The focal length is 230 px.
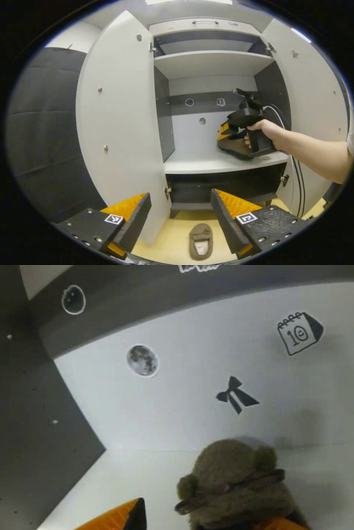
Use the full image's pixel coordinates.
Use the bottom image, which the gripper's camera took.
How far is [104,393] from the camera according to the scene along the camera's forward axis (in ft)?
0.983

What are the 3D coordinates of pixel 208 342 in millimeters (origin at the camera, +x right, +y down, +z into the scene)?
(30, -61, 207)

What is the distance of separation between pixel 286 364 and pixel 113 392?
0.217 metres

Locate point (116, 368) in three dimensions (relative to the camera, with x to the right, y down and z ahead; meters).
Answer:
(-0.076, -0.042, 0.267)

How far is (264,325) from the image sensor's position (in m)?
0.178

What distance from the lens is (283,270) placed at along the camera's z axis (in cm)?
14.5

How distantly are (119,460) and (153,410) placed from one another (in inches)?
4.99

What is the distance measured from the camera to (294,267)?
138 mm

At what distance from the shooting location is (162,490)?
0.810ft

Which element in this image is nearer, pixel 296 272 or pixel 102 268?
pixel 296 272

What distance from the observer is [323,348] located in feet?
0.542

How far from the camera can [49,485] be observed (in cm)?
26.3

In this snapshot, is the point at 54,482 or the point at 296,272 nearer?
the point at 296,272

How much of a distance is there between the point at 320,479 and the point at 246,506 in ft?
0.457

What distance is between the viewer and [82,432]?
0.343 meters

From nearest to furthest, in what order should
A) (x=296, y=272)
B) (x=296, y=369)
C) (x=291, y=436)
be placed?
(x=296, y=272) < (x=296, y=369) < (x=291, y=436)

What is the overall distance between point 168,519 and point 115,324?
25.1 cm

